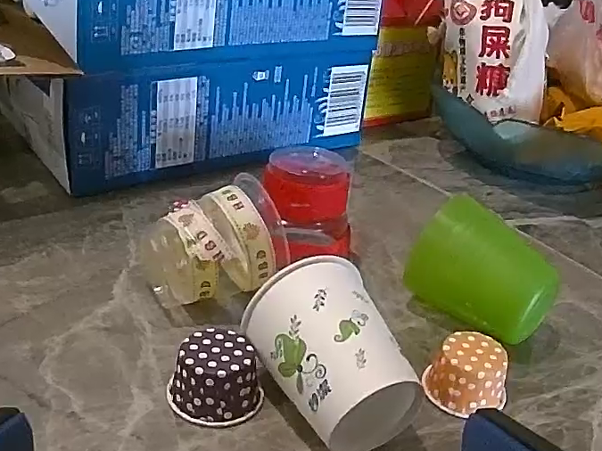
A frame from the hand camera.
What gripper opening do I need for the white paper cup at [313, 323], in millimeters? 57 millimeters
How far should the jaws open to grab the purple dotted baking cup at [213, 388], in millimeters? 43 millimeters
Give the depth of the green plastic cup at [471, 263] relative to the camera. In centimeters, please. 38.2 centimeters
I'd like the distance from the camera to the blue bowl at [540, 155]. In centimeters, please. 57.7 centimeters
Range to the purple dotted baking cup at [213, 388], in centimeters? 31.9 centimeters
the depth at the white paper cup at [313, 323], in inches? 12.2 inches
